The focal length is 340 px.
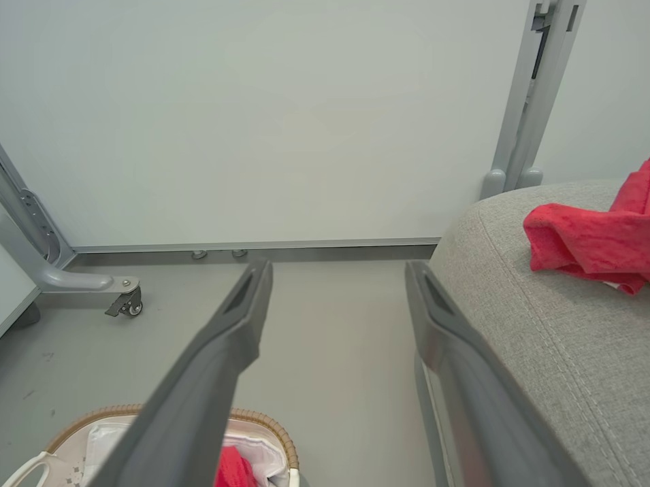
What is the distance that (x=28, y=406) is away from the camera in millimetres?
559

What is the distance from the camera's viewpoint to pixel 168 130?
23.55 inches

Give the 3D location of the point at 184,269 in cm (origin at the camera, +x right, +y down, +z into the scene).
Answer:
(-34.4, 6.5, 81.8)

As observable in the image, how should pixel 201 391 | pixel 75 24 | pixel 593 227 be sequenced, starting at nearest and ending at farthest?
pixel 201 391 → pixel 593 227 → pixel 75 24

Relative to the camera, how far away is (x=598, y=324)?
0.222 meters

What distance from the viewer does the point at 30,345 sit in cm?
66.4

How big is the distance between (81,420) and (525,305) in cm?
48.9

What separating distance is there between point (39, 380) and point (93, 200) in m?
0.360

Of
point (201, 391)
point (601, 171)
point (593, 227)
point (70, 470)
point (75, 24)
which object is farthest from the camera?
point (601, 171)

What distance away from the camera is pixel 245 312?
85 mm

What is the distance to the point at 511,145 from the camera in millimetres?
596

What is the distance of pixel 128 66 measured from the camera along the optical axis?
53.4cm

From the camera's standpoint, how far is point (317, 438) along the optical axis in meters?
0.492

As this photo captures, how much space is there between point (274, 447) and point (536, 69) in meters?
0.669

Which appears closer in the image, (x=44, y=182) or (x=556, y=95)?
(x=556, y=95)

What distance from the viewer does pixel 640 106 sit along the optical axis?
53.8 cm

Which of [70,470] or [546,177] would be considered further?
[546,177]

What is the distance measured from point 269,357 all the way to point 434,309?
1.875 ft

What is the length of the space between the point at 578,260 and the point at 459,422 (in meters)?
0.217

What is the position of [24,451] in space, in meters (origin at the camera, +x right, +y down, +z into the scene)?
(-0.473, 0.327, 0.499)

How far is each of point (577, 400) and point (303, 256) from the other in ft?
2.168

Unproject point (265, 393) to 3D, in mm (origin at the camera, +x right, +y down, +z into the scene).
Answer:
(-99, 249, 552)

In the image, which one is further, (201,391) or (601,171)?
(601,171)
